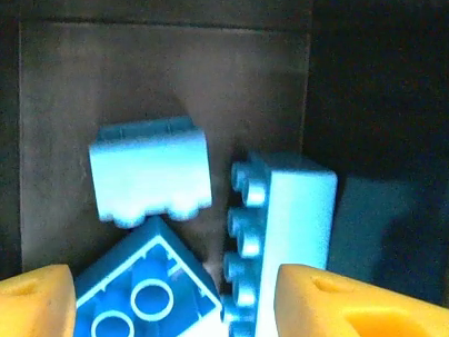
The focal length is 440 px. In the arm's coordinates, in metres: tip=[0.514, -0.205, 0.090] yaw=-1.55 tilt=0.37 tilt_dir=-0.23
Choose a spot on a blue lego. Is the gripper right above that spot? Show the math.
Blue lego: pixel (148, 291)
Spot straight below the gripper: (161, 228)
Error right in the image ≈ -0.004 m
Error up in the image ≈ -0.021 m
Image right, in the arm's axes = (cos(yaw), sin(yaw)) = (cos(-1.55), sin(-1.55)) = (0.021, -1.000)
Image up, in the arm's axes = (-sin(yaw), cos(yaw)) = (1.000, 0.021)
Move = error right × image right + error up × image up = -0.004 × (0.021, -1.000) + (-0.021) × (1.000, 0.021) = (-0.021, 0.004) m
Target = tip + move = (0.514, -0.205) + (-0.021, 0.004) = (0.493, -0.201) m
Distance to move = √((-0.021)² + 0.004²) = 0.021 m
Lined up (within 0.02 m)? 0.021 ≥ 0.02, so no
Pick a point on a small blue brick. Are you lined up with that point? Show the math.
Small blue brick: pixel (281, 226)
Spot straight below the gripper: (161, 228)
Error right in the image ≈ 0.034 m
Error up in the image ≈ 0.002 m
Image right, in the arm's axes = (cos(yaw), sin(yaw)) = (cos(-1.55), sin(-1.55)) = (0.021, -1.000)
Image up, in the arm's axes = (-sin(yaw), cos(yaw)) = (1.000, 0.021)
Move = error right × image right + error up × image up = 0.034 × (0.021, -1.000) + 0.002 × (1.000, 0.021) = (0.003, -0.034) m
Target = tip + move = (0.514, -0.205) + (0.003, -0.034) = (0.517, -0.239) m
Distance to move = √(0.003² + (-0.034)²) = 0.034 m
Lined up (within 0.02 m)? 0.034 ≥ 0.02, so no
